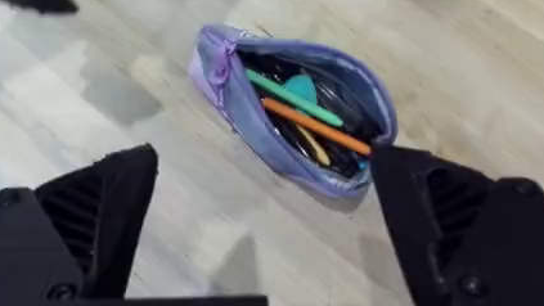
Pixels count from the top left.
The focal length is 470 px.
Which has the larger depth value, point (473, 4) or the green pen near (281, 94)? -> Point (473, 4) is farther.
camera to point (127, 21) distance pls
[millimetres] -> Roughly 511 mm.
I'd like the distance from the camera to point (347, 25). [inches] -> It's 20.2 in away.
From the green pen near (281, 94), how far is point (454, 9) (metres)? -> Around 0.233 m, point to point.
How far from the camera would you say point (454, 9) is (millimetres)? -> Point (454, 9) sits about 519 mm away.
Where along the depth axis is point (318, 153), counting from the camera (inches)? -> 17.8 in or so.
